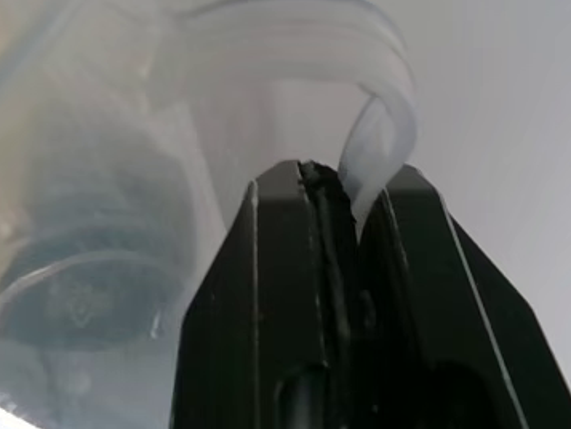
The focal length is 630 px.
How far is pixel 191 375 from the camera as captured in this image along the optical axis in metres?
0.056

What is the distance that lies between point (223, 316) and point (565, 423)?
3.1 cm

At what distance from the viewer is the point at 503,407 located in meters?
0.057

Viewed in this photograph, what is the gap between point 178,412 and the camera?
55mm

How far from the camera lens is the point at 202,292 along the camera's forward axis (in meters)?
0.059

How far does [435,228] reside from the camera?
0.065 m

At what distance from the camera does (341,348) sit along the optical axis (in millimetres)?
65

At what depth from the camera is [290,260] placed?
62 mm

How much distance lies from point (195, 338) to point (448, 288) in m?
0.024

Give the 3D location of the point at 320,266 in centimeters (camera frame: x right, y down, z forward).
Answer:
(0.4, 0.5, 6.5)

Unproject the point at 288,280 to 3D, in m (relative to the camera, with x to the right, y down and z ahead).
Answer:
(0.000, 0.006, 0.061)

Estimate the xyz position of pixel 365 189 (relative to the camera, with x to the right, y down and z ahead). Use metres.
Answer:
(0.009, -0.003, 0.071)

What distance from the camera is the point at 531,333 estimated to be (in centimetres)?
5.9

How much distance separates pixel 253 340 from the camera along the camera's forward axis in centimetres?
5.7
